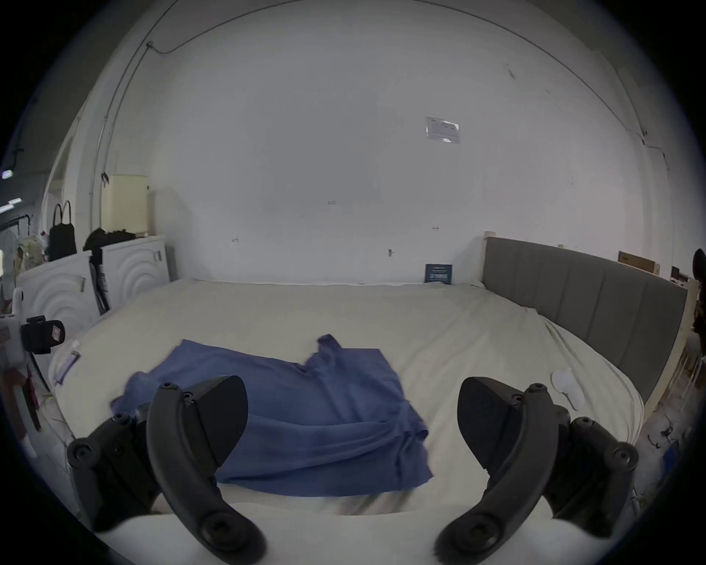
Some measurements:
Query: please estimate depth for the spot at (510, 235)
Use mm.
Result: 1139
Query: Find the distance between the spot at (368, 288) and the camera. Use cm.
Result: 105.7
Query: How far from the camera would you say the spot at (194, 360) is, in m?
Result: 0.421
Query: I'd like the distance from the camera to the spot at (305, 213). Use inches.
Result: 45.5
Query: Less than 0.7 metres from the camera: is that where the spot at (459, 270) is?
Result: no
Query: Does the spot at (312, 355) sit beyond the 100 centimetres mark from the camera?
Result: no
